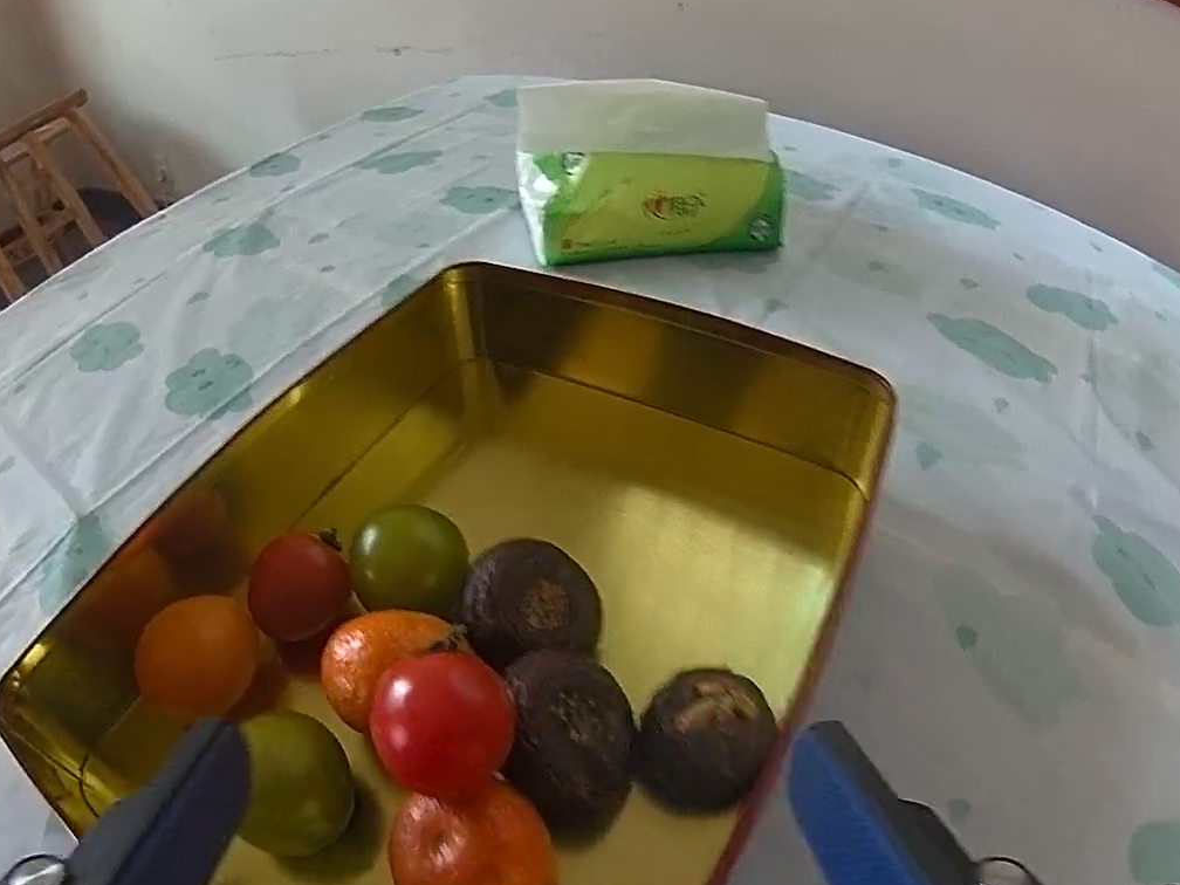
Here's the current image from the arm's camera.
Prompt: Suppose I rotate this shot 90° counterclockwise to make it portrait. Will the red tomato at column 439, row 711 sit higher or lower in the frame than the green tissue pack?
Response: lower

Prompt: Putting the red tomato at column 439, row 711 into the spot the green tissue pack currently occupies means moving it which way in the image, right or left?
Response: right

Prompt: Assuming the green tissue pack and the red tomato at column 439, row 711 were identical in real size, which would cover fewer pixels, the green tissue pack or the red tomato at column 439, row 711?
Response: the green tissue pack

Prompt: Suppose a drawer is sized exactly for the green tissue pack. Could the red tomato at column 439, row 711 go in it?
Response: yes

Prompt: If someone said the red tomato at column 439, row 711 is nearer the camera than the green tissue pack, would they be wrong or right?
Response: right

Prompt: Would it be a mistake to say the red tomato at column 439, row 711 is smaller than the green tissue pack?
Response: no

